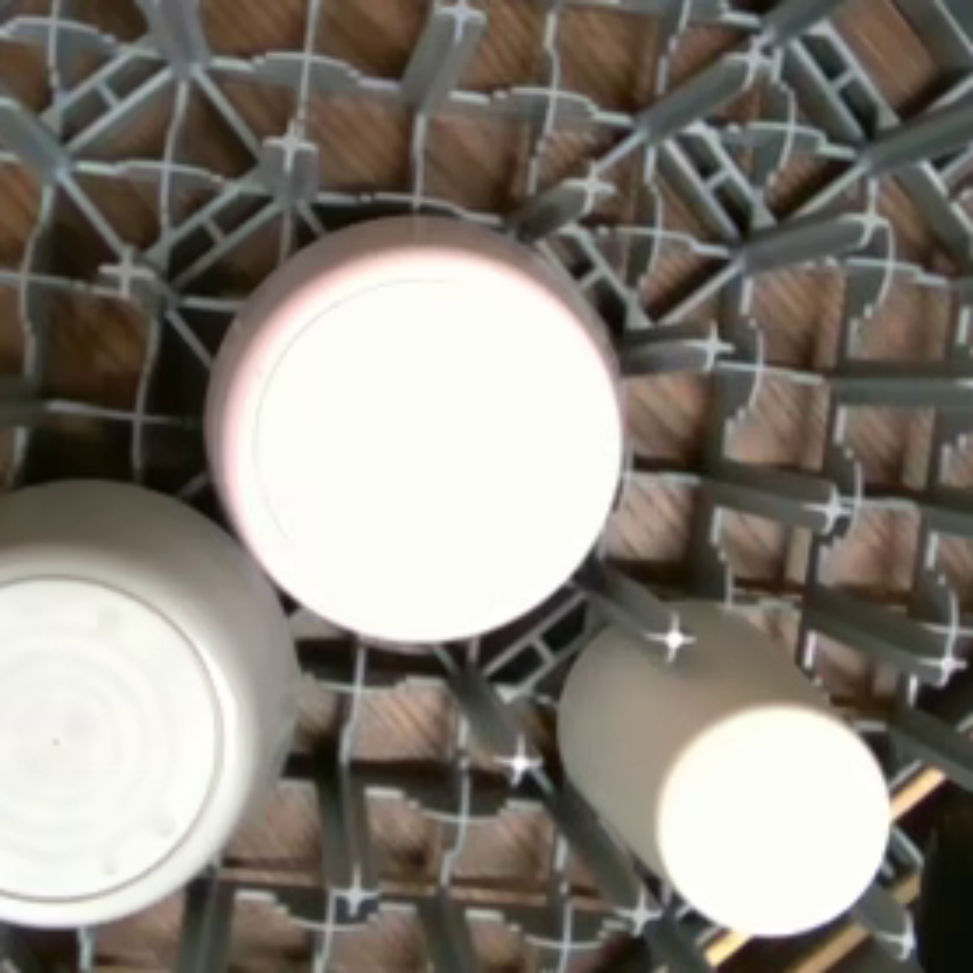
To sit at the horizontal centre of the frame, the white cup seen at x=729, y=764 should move left.
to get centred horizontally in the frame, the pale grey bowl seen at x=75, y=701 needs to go right.
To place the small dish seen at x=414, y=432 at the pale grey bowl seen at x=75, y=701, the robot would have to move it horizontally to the left in the image.
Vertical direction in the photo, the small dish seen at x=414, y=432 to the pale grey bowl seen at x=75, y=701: down.
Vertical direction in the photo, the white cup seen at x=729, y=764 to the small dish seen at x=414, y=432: up.
